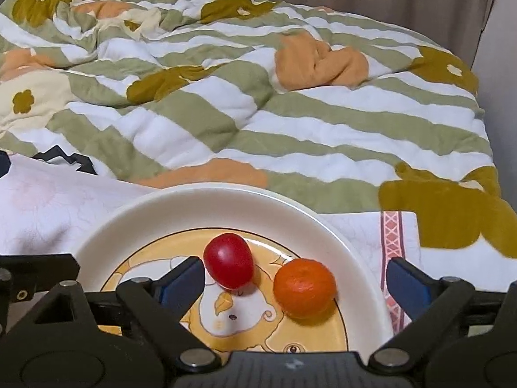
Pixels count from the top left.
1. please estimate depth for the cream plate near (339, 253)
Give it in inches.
Approx. 7.7in
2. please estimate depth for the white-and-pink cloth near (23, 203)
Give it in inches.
Approx. 9.0in
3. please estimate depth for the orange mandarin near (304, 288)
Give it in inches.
Approx. 7.0in
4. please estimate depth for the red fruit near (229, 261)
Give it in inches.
Approx. 7.5in
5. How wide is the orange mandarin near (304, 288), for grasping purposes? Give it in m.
Approx. 0.035m
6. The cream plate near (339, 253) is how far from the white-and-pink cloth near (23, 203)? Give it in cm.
Approx. 27.8cm
